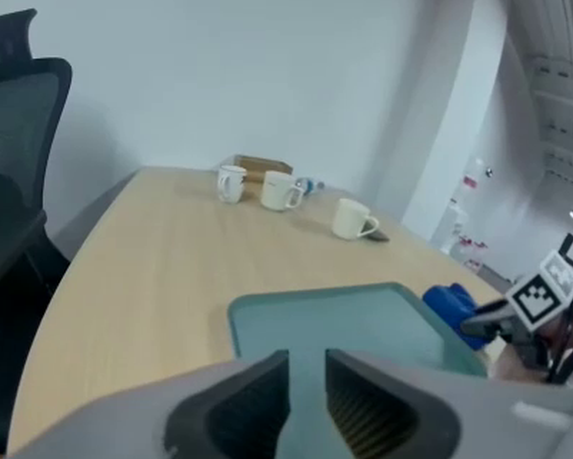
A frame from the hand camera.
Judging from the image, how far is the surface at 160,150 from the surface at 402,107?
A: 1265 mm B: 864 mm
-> A
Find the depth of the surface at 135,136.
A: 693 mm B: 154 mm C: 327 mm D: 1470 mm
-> A
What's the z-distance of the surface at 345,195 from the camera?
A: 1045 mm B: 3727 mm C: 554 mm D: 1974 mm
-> A
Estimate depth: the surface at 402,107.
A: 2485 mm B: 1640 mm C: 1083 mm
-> C
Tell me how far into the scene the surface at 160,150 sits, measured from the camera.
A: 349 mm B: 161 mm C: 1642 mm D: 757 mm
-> D
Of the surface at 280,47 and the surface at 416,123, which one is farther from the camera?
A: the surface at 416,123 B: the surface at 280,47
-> A
